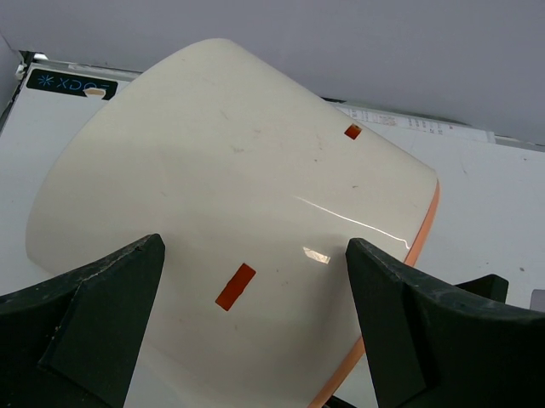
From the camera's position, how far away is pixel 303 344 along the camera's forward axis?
0.462ft

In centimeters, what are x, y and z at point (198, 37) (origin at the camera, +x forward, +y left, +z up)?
(44.7, 9.0, 22.8)

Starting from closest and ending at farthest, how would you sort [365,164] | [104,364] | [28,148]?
[104,364]
[365,164]
[28,148]

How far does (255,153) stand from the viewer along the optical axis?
0.546 ft

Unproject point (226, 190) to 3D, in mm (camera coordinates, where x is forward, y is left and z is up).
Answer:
(157, 18, 8)

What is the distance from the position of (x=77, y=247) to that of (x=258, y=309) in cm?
9.6

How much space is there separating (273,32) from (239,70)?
289 mm

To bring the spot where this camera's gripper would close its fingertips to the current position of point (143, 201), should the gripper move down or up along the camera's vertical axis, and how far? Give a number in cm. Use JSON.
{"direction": "up", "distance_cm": 2.0}

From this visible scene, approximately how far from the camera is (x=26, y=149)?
40.4cm

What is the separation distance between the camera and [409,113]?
0.568 m

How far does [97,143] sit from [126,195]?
0.031m

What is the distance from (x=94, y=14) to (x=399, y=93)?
1.471ft

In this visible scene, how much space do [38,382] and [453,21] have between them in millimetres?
518

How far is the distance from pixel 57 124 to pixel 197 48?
1.058 ft

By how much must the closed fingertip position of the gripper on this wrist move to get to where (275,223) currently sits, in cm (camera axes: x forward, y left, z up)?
(0.4, -1.0, 0.9)

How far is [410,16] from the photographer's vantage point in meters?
0.409

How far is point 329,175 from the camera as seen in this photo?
0.554 feet

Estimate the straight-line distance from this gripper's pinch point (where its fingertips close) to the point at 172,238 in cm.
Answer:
3.7

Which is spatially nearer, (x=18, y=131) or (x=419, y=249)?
(x=419, y=249)

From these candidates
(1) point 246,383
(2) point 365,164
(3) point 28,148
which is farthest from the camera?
(3) point 28,148

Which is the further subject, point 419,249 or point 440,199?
point 440,199

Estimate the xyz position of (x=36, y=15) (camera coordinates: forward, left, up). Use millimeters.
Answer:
(417, 290, 242)

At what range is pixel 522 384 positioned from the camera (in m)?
0.053

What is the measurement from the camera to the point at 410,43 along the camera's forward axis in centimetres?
44.4

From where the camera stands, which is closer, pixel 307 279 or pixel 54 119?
pixel 307 279

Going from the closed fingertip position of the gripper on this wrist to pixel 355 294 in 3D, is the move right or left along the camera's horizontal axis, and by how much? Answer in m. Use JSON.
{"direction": "right", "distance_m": 0.042}

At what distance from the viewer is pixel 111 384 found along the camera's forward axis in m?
0.102
